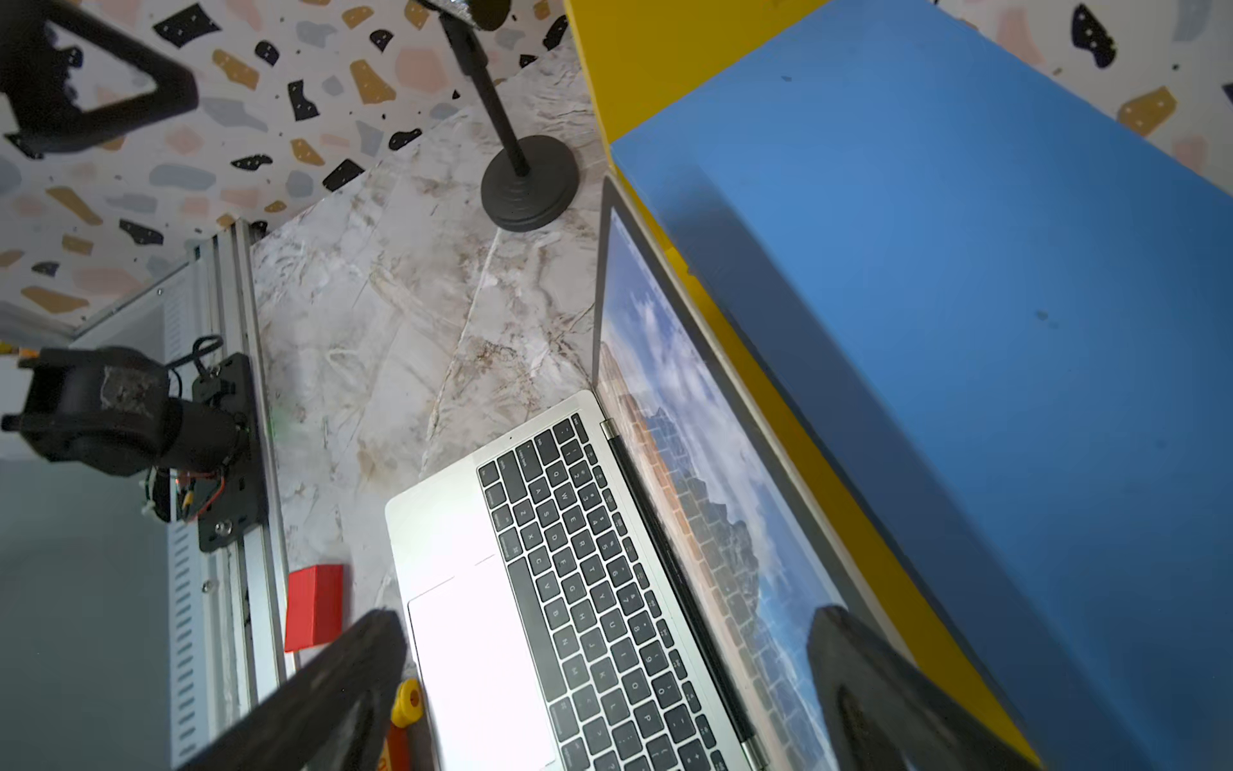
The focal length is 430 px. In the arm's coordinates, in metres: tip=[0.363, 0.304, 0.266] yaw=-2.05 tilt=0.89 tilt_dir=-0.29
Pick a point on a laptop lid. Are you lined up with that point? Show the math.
Laptop lid: pixel (764, 560)
Spot straight below the gripper: (688, 597)
Gap right in the picture ~ 0.042 m
Gap up in the picture ~ 0.016 m
Picture right, in the arm's axes = (cos(yaw), sin(yaw)) = (cos(-2.05), sin(-2.05)) = (-0.461, -0.887)
Picture up, in the arm's axes = (-sin(yaw), cos(yaw)) = (0.887, -0.461)
Move = gap right * picture right + gap up * picture up = 0.042 * (-0.461, -0.887) + 0.016 * (0.887, -0.461) = (-0.005, -0.045) m
New position = tip + move = (0.363, 0.304) + (-0.005, -0.045) = (0.358, 0.259) m
Distance to move = sqrt((-0.005)**2 + (-0.045)**2) = 0.045 m
Lined up (within 0.02 m)? 0.045 >= 0.02, so no
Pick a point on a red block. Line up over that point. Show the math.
Red block: pixel (314, 584)
Spot straight below the gripper: (688, 597)
Gap right in the picture ~ -0.307 m
Gap up in the picture ~ 0.005 m
Picture right, in the arm's axes = (cos(yaw), sin(yaw)) = (cos(-2.05), sin(-2.05)) = (-0.461, -0.887)
Picture up, in the arm's axes = (-sin(yaw), cos(yaw)) = (0.887, -0.461)
Move = gap right * picture right + gap up * picture up = -0.307 * (-0.461, -0.887) + 0.005 * (0.887, -0.461) = (0.146, 0.270) m
New position = tip + move = (0.363, 0.304) + (0.146, 0.270) = (0.509, 0.574) m
Distance to move = sqrt(0.146**2 + 0.270**2) = 0.307 m
Already lined up (within 0.02 m)? 0.307 >= 0.02, so no
